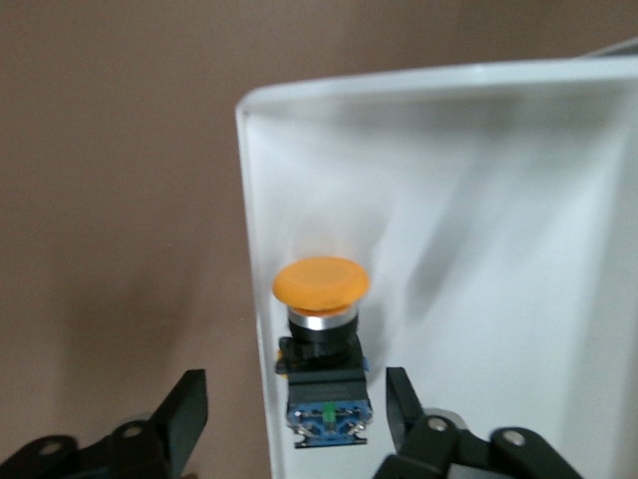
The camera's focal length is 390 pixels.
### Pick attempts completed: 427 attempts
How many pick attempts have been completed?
A total of 427 pick attempts have been completed.

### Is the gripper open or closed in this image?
The gripper is open.

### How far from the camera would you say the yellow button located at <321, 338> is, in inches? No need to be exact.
About 6 in

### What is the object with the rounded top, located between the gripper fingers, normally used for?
It is a push button, normally pressed by hand to operate an electrical circuit or machine.

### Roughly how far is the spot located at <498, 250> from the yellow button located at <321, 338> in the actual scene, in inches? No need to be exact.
About 4 in

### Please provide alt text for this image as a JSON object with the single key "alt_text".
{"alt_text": "An orange-topped push button with a black body lies in a white tray on a brown surface, between two black gripper fingers."}

